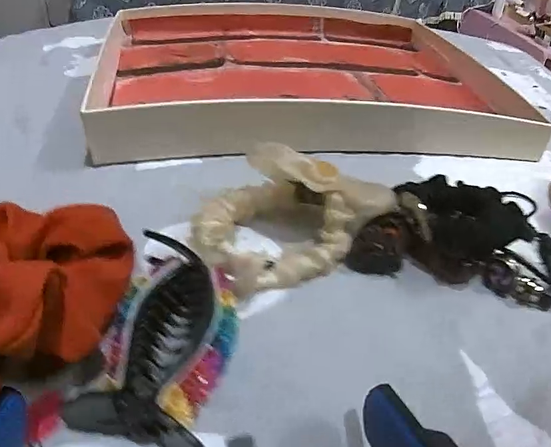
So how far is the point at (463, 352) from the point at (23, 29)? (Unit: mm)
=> Roughly 3613 millimetres.
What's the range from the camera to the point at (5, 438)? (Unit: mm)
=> 75 millimetres or so.
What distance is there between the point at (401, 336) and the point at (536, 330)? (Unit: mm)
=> Around 76 millimetres, point to point.
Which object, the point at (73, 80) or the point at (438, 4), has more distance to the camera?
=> the point at (438, 4)
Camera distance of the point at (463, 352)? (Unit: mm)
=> That's 148 millimetres.
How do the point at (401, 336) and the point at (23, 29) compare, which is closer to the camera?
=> Going with the point at (401, 336).
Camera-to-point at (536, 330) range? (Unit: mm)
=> Somewhere near 160 millimetres.
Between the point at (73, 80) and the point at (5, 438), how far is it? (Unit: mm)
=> My estimate is 301 millimetres.
